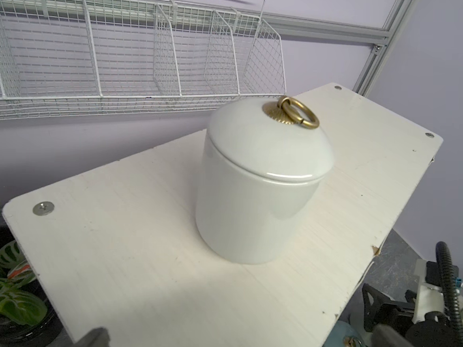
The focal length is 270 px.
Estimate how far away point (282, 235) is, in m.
0.160
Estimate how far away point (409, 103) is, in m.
0.723
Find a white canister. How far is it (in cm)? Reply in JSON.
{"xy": [268, 153], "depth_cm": 13.0}
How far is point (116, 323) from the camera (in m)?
0.140
